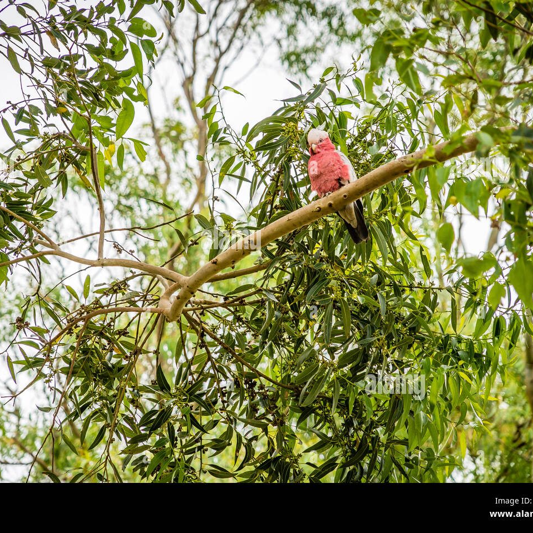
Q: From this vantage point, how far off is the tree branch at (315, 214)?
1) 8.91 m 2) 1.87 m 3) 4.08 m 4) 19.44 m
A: 2)
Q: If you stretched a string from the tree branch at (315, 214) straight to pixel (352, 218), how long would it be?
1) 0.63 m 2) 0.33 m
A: 2)
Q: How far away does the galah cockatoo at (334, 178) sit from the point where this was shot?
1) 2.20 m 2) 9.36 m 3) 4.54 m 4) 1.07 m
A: 1)
